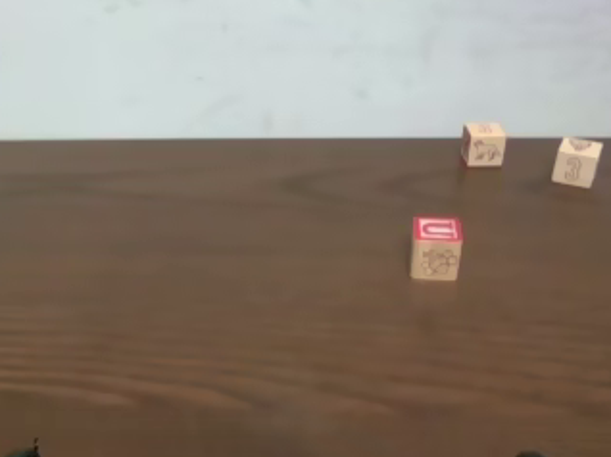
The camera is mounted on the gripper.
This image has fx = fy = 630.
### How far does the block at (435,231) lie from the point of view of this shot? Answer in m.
0.396

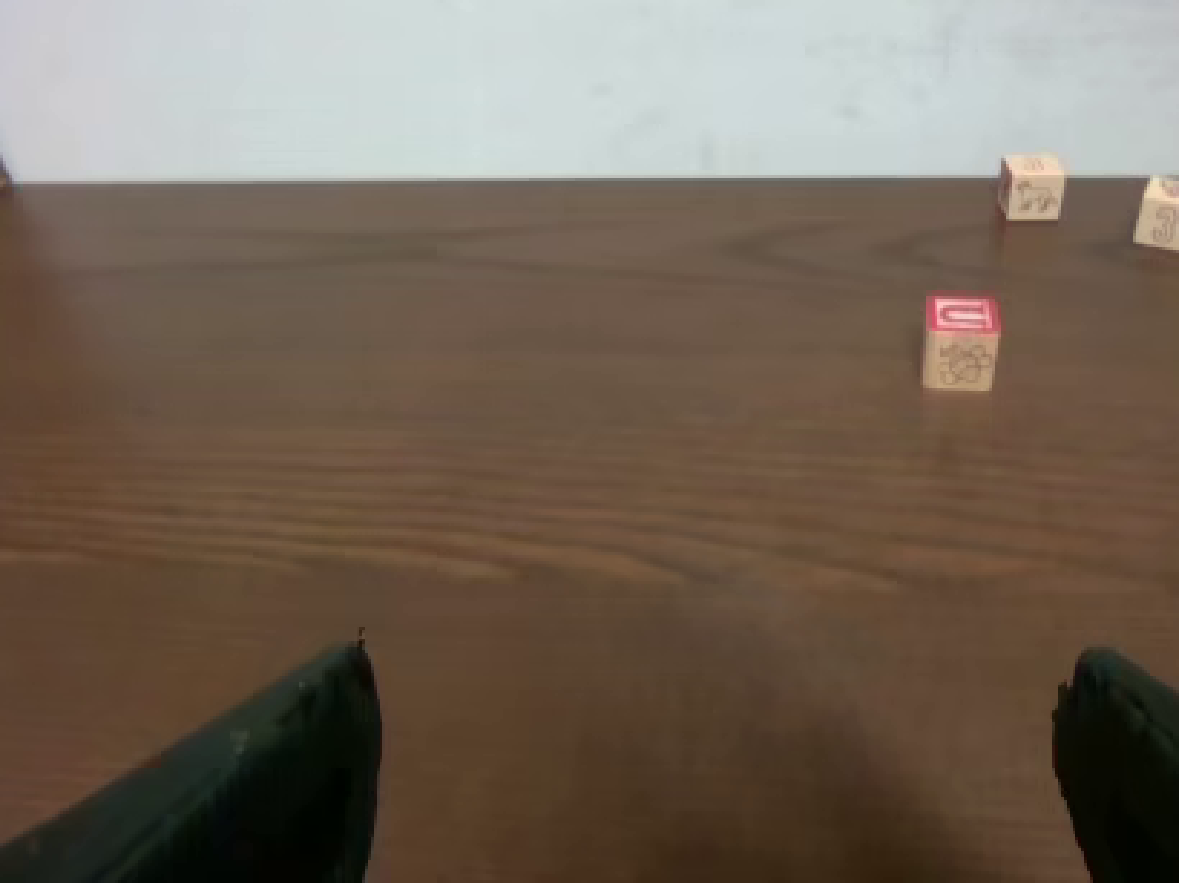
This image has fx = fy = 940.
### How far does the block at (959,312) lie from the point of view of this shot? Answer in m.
0.400

